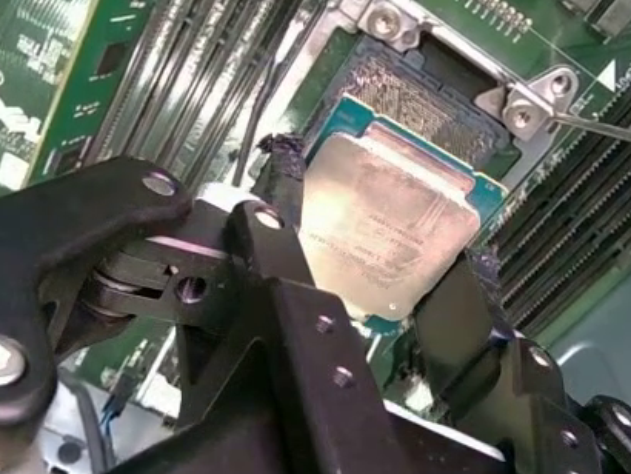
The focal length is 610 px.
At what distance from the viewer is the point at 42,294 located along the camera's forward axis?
0.257ft

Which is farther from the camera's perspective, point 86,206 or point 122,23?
point 122,23

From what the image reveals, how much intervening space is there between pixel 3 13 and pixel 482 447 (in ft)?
0.553

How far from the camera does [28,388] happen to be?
6.1 centimetres

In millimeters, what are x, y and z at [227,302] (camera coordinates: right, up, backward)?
(-16, -12, -108)

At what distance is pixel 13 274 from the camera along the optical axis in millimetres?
73

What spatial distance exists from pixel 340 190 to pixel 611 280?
112mm

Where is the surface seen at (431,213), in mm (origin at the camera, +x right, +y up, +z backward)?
(27, 5, -143)

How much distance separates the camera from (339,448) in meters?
0.066

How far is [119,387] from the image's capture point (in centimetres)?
24.0

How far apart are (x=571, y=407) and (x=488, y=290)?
34 mm

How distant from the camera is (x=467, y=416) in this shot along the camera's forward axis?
0.391ft

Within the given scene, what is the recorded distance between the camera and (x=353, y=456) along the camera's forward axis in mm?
66

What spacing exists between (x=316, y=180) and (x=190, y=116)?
59mm

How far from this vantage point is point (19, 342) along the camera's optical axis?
0.065 meters

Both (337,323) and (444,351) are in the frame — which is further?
(444,351)

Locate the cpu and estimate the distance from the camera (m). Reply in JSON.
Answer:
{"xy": [388, 237], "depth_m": 0.146}

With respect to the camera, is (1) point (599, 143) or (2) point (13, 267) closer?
(2) point (13, 267)
